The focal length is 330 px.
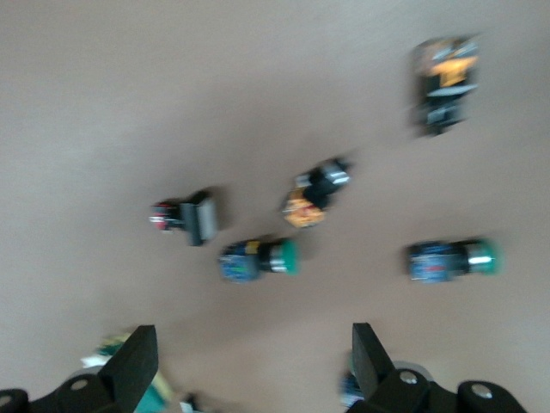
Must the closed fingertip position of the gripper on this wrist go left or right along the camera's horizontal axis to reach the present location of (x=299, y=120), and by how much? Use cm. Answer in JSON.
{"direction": "right", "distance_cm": 3.2}

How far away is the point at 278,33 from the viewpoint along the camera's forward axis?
28.6 centimetres

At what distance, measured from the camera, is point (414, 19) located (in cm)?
27.3

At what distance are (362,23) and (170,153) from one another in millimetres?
214

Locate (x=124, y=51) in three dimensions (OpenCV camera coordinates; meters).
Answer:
(-0.140, -0.143, 0.302)

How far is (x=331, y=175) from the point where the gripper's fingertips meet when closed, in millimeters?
180

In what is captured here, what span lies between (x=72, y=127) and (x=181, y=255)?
0.176 m

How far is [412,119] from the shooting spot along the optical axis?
0.999 feet

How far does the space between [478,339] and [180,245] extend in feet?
1.235

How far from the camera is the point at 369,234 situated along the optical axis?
0.356 m

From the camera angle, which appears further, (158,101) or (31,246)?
(31,246)

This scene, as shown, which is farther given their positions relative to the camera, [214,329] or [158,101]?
[214,329]

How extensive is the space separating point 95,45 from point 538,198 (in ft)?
1.468

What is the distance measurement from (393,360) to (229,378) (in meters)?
0.225

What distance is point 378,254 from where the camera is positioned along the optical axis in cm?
36.5

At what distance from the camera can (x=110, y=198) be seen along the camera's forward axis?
36.5 centimetres

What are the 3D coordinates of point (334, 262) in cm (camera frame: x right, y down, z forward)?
(6.5, 6.2, 37.4)

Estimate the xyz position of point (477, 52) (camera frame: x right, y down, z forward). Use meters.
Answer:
(0.169, -0.132, 0.279)

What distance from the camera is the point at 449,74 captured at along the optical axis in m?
0.257

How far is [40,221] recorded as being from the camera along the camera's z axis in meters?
0.385

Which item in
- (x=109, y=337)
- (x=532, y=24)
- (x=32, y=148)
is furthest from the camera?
(x=109, y=337)

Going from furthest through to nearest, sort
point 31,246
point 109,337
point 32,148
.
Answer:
point 109,337
point 31,246
point 32,148

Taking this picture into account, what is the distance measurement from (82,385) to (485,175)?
352 millimetres

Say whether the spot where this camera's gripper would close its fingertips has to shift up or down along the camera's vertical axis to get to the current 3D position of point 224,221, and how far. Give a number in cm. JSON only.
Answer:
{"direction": "up", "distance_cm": 4.5}

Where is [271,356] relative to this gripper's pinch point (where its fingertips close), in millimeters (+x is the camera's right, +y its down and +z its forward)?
(4, 138, 278)

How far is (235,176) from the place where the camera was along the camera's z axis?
34.2 centimetres

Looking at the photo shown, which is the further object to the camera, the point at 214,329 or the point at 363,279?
the point at 214,329
